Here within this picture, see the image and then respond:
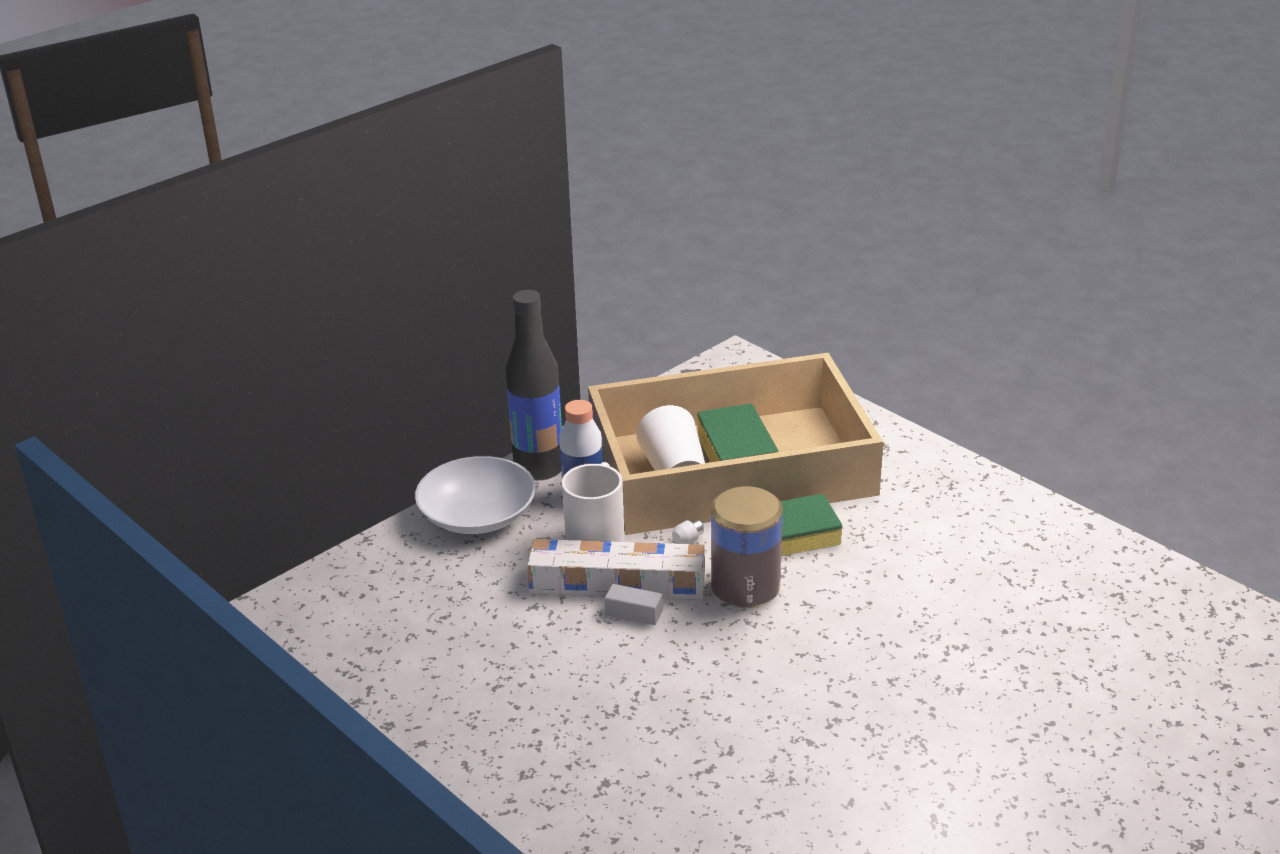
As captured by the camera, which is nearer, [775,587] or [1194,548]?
[775,587]

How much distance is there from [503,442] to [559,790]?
101.6cm

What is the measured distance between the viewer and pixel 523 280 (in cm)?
237.4

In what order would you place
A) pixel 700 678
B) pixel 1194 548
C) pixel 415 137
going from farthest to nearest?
pixel 1194 548 → pixel 415 137 → pixel 700 678

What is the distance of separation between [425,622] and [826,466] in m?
0.48

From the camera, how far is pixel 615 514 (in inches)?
69.92

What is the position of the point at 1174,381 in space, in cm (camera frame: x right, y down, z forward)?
(122.9, -10.5, 378.3)

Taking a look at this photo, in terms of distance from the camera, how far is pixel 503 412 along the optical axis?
2.46 metres

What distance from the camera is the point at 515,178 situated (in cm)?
228.4

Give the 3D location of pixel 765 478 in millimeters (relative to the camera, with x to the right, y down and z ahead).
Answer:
(141, 58, 1844)

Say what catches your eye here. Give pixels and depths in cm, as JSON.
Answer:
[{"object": "sponge", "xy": [733, 433], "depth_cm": 193.7}, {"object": "block", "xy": [633, 604], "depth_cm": 170.7}]

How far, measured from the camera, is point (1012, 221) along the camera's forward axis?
4472 mm

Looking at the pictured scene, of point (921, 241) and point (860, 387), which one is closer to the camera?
point (860, 387)

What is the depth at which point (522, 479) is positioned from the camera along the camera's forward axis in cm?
189.7

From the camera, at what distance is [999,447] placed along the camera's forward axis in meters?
3.58

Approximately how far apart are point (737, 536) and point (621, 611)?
14.9 cm

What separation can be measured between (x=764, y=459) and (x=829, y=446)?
3.06 inches

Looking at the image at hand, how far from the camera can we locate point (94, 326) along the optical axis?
1913mm
